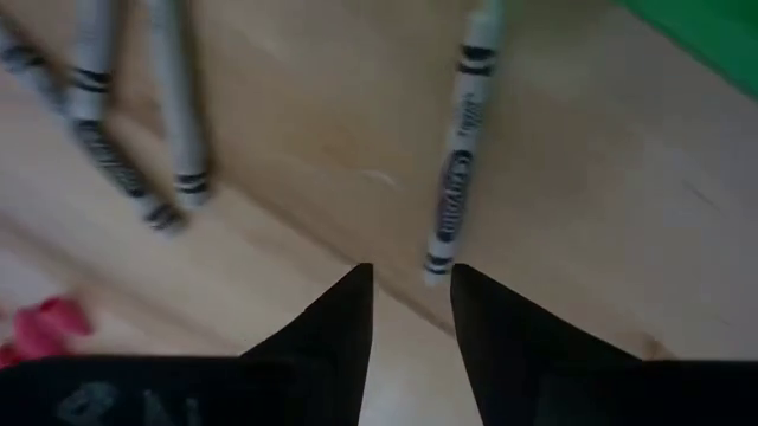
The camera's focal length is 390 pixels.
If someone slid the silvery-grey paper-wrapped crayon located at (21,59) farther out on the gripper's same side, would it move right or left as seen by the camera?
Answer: left
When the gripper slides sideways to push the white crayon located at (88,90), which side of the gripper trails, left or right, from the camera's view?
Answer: right
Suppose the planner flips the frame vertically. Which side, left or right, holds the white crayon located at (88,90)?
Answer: left
